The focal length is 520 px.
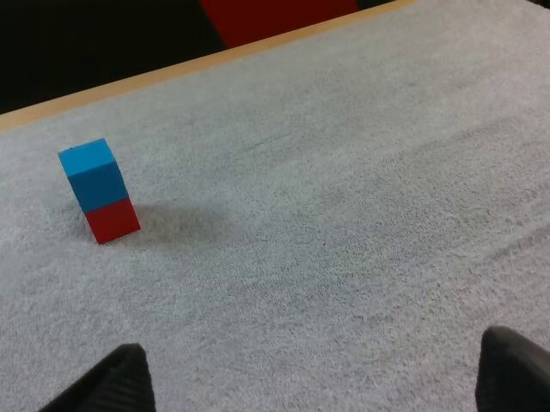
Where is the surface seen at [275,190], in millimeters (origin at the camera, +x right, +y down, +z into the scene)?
(-10, -25, 505)

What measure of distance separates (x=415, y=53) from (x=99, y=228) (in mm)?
463

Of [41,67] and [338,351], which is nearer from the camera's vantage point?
[338,351]

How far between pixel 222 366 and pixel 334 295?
0.10m

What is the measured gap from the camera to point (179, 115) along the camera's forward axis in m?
0.62

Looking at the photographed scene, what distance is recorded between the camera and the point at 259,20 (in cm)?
96.6

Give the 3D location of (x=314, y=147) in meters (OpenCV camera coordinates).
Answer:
(0.031, -0.072, 0.552)

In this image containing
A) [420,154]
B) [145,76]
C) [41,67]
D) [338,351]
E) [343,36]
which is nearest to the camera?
[338,351]

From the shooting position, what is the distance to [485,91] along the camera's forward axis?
607 millimetres

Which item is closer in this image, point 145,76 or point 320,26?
point 145,76

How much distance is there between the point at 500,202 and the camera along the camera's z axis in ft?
1.54

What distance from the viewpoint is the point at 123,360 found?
8.9 centimetres

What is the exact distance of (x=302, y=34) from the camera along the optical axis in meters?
0.76

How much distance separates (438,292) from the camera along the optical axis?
40.1cm

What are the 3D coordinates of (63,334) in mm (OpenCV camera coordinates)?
(-168, 90, 399)

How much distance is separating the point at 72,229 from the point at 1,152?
0.595 feet

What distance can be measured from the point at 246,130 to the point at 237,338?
27.5cm

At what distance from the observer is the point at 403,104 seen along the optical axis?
0.60 m

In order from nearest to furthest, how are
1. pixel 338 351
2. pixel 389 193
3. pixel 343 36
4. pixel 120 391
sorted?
pixel 120 391
pixel 338 351
pixel 389 193
pixel 343 36

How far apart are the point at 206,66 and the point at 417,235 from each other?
1.327 ft

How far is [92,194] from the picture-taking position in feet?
1.43

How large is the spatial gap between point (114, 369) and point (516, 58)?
2.259ft

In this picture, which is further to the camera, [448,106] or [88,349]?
[448,106]
